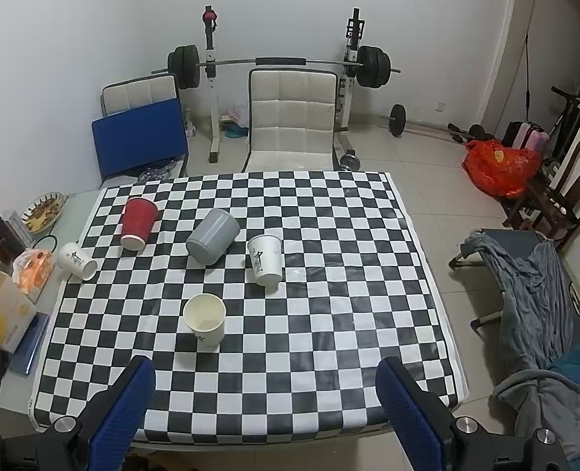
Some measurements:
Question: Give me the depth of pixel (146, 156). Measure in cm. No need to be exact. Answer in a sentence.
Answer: Pixel (146, 156) sits about 139 centimetres away.

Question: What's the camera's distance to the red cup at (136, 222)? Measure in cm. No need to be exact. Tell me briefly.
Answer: 67 centimetres.

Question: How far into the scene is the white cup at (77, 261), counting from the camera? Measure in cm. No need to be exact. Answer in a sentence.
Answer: The depth is 60 centimetres.

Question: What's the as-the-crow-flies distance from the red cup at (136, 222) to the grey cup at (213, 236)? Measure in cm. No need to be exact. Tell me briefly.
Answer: About 20 centimetres, straight-line.

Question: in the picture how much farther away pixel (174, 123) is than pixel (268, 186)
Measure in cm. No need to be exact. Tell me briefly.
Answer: Roughly 51 centimetres.

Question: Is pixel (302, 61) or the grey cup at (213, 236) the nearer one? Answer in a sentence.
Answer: That's the grey cup at (213, 236).

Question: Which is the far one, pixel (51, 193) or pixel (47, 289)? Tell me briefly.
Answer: Pixel (51, 193), by depth.

